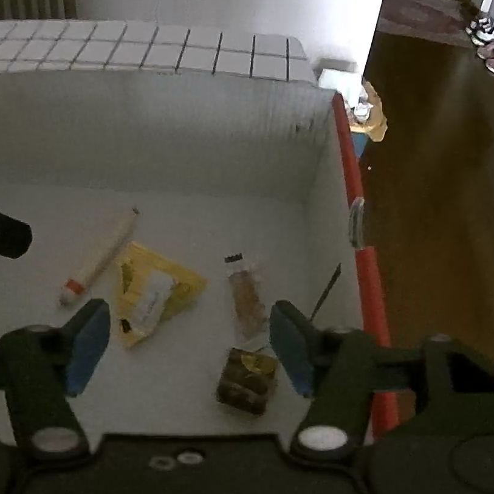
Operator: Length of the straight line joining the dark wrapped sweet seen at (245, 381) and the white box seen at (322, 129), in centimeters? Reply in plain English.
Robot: Straight-line distance, the dark wrapped sweet seen at (245, 381) to the white box seen at (322, 129): 16.5 cm.
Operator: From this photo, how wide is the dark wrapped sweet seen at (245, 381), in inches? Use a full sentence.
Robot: A gripper closing on the dark wrapped sweet seen at (245, 381) needs an opening of about 1.2 in.
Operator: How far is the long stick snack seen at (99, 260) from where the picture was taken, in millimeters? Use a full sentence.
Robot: In this image, the depth of the long stick snack seen at (99, 260) is roughly 308 mm.
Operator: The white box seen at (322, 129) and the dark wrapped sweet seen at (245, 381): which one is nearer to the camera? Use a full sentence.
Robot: In the depth comparison of the white box seen at (322, 129) and the dark wrapped sweet seen at (245, 381), the closer one is the dark wrapped sweet.
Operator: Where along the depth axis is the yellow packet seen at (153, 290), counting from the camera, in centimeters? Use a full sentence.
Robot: Seen from the camera, the yellow packet seen at (153, 290) lies at a depth of 26.1 cm.
